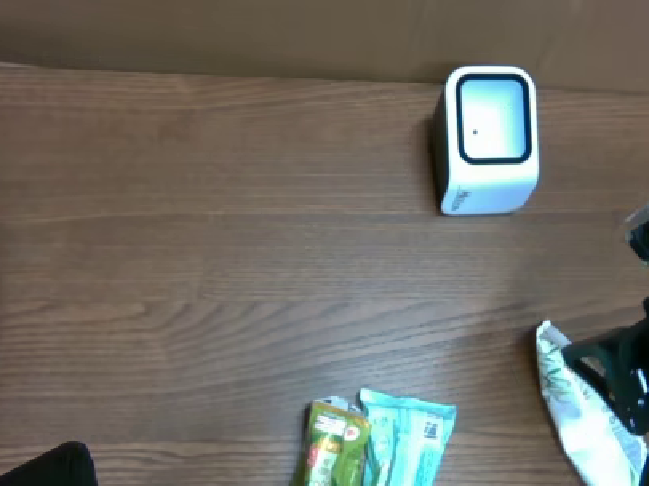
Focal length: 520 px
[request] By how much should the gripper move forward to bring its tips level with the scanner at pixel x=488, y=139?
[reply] That'd be 42.7 centimetres.
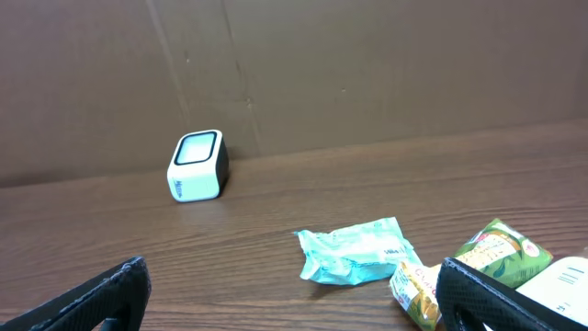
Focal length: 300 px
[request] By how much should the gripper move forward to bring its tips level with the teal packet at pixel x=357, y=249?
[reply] That'd be 18.2 centimetres.
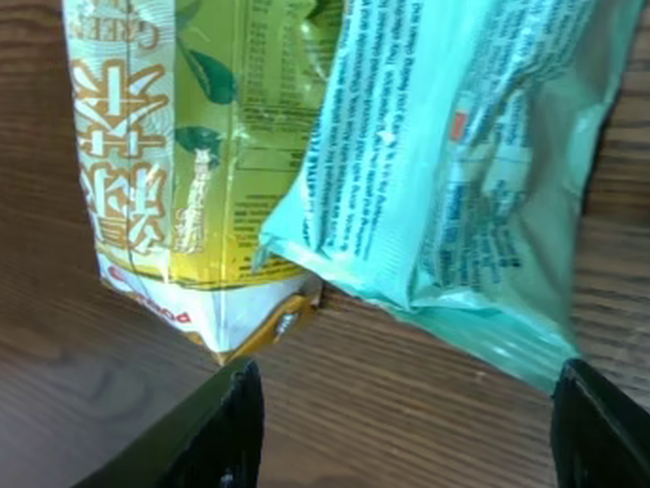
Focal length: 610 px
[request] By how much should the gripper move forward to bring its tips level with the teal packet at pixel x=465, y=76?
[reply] That'd be 3.0 centimetres.
